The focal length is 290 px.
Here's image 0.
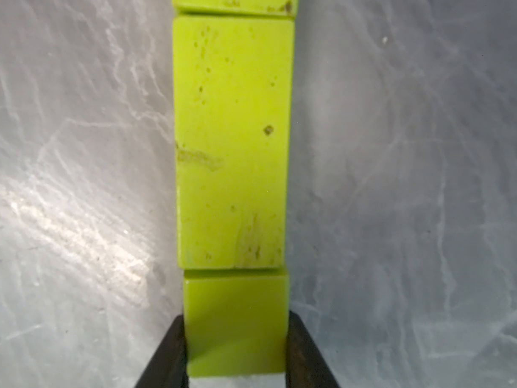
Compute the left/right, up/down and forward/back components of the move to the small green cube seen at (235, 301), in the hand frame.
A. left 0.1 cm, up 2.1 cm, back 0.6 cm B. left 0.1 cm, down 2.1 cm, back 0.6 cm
A
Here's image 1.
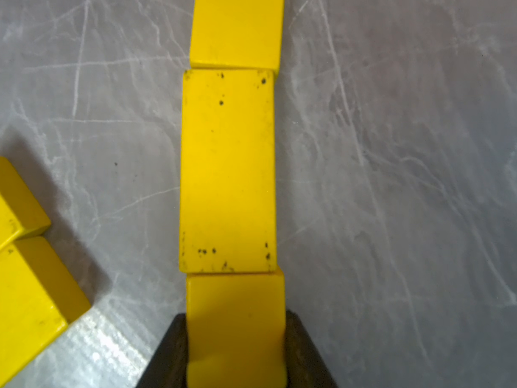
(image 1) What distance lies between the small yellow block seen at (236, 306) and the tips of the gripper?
1.3 cm
